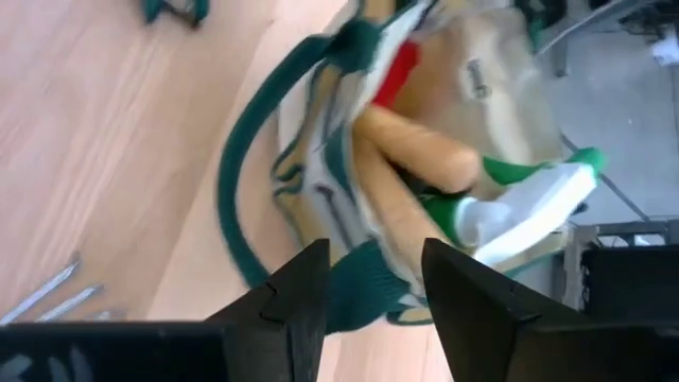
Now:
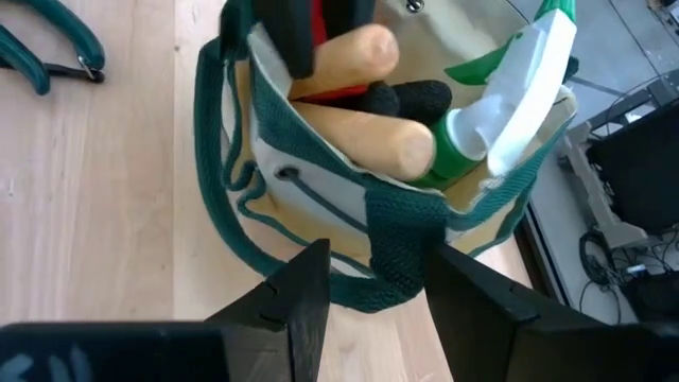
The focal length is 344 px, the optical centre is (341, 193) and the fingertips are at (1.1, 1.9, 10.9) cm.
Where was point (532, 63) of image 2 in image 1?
[544, 196]
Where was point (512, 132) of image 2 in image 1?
[504, 242]
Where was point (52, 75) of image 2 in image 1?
[162, 8]
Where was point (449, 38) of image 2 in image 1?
[496, 133]
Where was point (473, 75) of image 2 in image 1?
[500, 175]
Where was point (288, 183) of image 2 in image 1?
[320, 196]
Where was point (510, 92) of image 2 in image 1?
[518, 210]
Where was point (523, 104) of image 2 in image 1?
[522, 225]
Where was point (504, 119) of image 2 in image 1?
[503, 229]
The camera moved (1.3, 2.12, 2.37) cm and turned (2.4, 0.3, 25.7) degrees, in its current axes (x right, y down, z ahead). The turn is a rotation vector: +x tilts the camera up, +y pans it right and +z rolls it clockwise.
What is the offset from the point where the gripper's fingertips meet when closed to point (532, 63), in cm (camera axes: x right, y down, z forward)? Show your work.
Match in image 1: (544, 196)
Lens distortion: small
With the camera's turn undone = (544, 196) rotated by (-2.4, -0.3, -25.7) degrees = (525, 123)
Shift in y = 123 - 63 = 60 px
Pixels from centre = 123 - 193 = -70 px
Depth = (focal length * move down - pixels from centre * move ahead) / shift = (344 * 2.12 - (-70) * 2.37) / 60 = (729.28 - (-165.9)) / 60 = 895.18 / 60 = 14.9 cm
Right of the camera = (x - centre x) * depth / focal length = (532 - 341) * 14.9 / 344 = 8.3 cm
Down from the camera = (y - centre y) * depth / focal length = (63 - 193) * 14.9 / 344 = -5.6 cm
From the fingertips = (right, down, depth) - fingertips = (8.3, -5.6, 14.9) - (1.1, 1.9, 10.9) = (7.2, -7.5, 4.0) cm
Between the fingers? no
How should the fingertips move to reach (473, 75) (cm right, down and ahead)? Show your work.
Match in image 1: (500, 175)
Lens distortion: small
With the camera's turn undone = (500, 175) rotated by (-2.4, -0.3, -25.7) degrees = (477, 123)
Shift in y = 123 - 75 = 48 px
Pixels from centre = 123 - 193 = -70 px
Depth = (focal length * move down - pixels from centre * move ahead) / shift = (344 * 2.12 - (-70) * 2.37) / 48 = (729.28 - (-165.9)) / 48 = 895.18 / 48 = 18.6 cm
Right of the camera = (x - centre x) * depth / focal length = (473 - 341) * 18.6 / 344 = 7.1 cm
Down from the camera = (y - centre y) * depth / focal length = (75 - 193) * 18.6 / 344 = -6.4 cm
From the fingertips = (right, down, depth) - fingertips = (7.1, -6.4, 18.6) - (1.1, 1.9, 10.9) = (6.0, -8.3, 7.7) cm
Between the fingers? no
